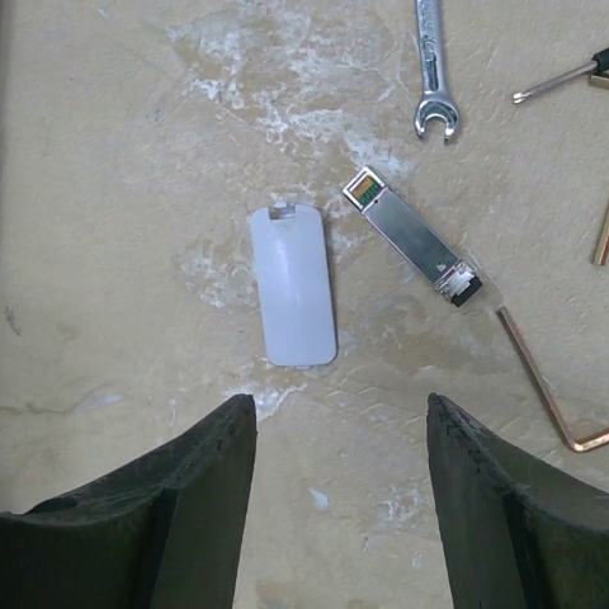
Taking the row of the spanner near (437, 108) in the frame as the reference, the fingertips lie below it.
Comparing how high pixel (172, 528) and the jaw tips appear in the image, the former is lower.
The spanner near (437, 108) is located 4.3 inches from the end effector's fingertips.
